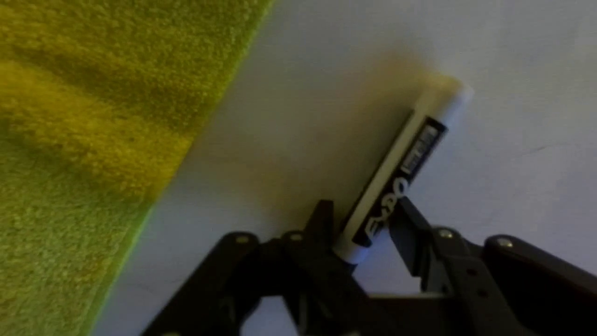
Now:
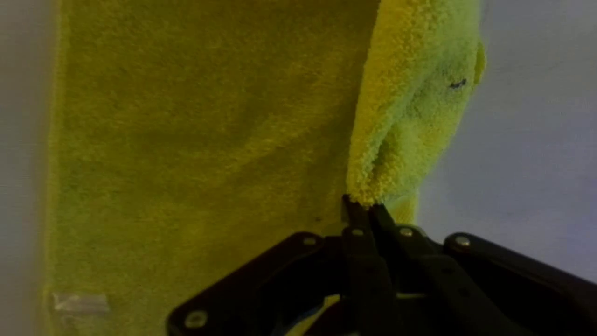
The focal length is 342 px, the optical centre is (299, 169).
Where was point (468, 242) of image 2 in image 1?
on the gripper
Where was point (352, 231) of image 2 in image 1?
on the gripper
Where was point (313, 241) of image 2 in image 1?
on the gripper
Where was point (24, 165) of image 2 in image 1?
out of view
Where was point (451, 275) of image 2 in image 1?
on the gripper
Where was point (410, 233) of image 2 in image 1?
on the gripper
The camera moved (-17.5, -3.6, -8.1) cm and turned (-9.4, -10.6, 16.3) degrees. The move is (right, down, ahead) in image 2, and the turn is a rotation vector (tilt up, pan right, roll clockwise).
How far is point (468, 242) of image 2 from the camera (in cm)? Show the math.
Match in image 1: it moves with the camera, so can't triangulate
Depth ~ 11.7 cm
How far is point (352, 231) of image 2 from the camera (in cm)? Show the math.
Match in image 1: it moves with the camera, so can't triangulate
Depth ~ 12.7 cm
